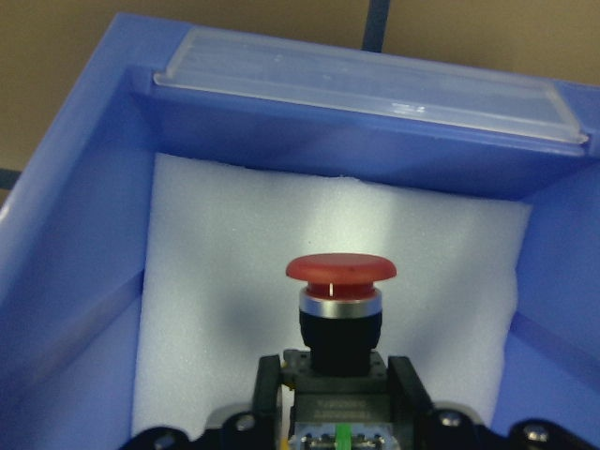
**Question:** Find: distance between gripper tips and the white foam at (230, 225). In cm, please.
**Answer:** 7.9 centimeters

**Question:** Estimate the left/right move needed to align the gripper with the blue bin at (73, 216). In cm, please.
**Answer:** 7.5 centimeters to the left

